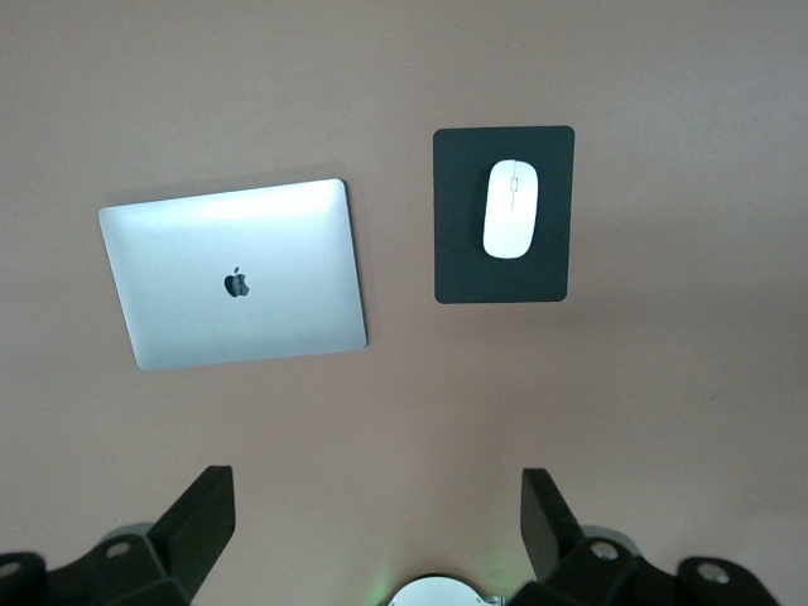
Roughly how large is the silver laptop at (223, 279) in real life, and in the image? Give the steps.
Physical size ≈ 30.5 cm
Edge pixels: (119, 292), (355, 263)
Apparent size = √((355 - 119)² + (292 - 263)²) = 238 px
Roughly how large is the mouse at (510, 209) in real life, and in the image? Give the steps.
Physical size ≈ 11.2 cm
Edge pixels: (506, 257), (515, 159)
Apparent size = √((515 - 506)² + (257 - 159)²) = 98 px
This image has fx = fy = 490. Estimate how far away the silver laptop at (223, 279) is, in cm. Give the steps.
Depth = focal length · physical size / apparent size = 490 · 30.5 / 238 = 62.8 cm
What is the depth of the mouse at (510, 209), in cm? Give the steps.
Depth = focal length · physical size / apparent size = 490 · 11.2 / 98 = 56.0 cm
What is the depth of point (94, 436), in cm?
67.2
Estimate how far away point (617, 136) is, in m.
0.57
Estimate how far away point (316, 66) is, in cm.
55.6
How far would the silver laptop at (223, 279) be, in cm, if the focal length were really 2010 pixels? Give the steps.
Depth = focal length · physical size / apparent size = 2010 · 30.5 / 238 = 257.6 cm
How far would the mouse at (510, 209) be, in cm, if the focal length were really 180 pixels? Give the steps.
Depth = focal length · physical size / apparent size = 180 · 11.2 / 98 = 20.6 cm
